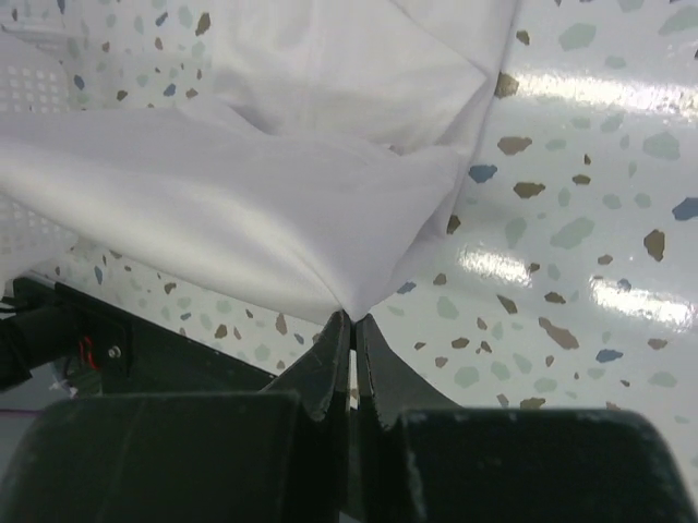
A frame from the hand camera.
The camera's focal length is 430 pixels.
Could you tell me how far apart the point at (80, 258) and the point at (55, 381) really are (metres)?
0.195m

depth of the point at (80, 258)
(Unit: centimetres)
48.7cm

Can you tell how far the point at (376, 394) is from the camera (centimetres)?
7.6cm

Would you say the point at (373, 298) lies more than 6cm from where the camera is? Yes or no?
yes

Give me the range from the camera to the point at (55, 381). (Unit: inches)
22.0in

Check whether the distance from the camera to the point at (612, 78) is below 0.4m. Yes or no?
yes

